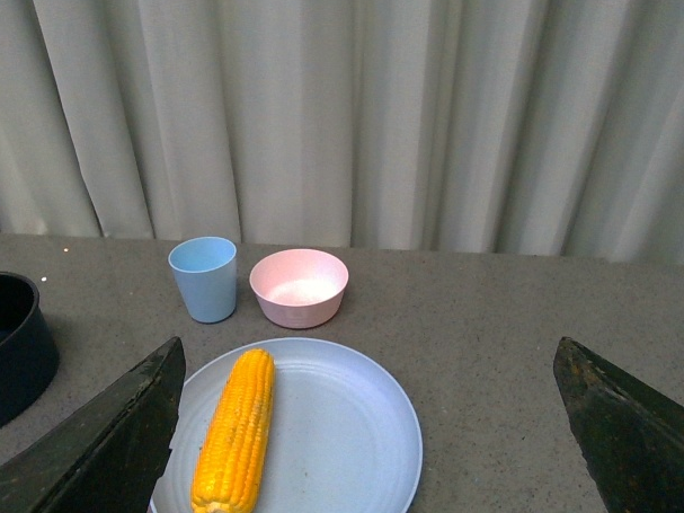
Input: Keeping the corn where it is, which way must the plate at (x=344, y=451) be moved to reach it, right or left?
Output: left
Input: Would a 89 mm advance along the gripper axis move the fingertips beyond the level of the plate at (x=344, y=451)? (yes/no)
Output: no
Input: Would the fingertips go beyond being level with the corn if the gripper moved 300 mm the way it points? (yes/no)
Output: yes
